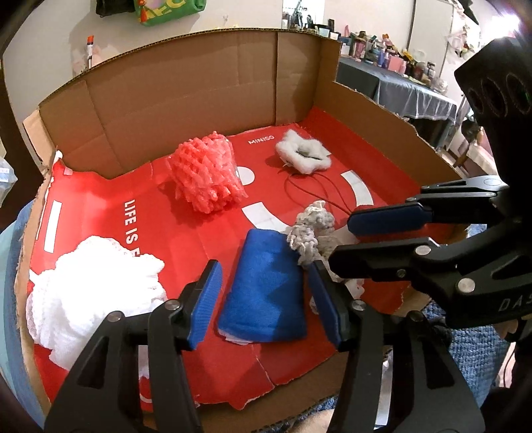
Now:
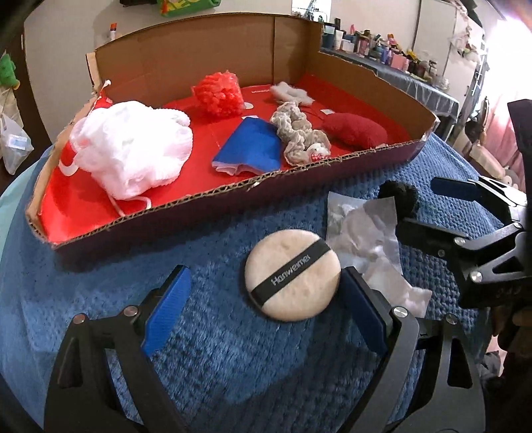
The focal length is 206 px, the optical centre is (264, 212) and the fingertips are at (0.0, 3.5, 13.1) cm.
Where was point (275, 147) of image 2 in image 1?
[297, 291]
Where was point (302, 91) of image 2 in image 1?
[315, 142]
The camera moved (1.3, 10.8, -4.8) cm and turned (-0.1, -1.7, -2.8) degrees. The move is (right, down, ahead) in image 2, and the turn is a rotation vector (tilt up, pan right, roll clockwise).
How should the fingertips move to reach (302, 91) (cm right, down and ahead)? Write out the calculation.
Match in image 1: (315, 142)
Lens distortion: too large to triangulate
Depth ≈ 27.2 cm
Right of the camera ≈ 5.8 cm
Down from the camera ≈ -18.6 cm
Offset = (right, down, depth) − fingertips = (5.8, -18.6, 27.2) − (0.0, 3.5, 13.1) = (5.8, -22.1, 14.1) cm
Between the fingers? no
